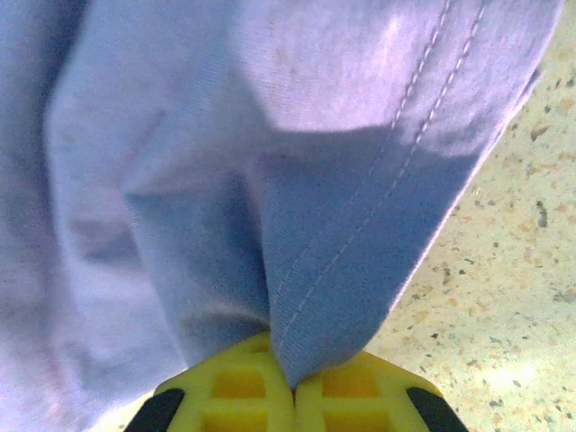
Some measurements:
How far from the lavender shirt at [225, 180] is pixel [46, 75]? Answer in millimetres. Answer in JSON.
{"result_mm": 67}
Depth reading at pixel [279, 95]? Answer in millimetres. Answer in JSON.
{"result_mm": 104}
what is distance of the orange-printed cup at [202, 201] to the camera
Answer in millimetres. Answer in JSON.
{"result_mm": null}
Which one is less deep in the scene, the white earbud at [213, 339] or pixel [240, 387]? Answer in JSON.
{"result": null}
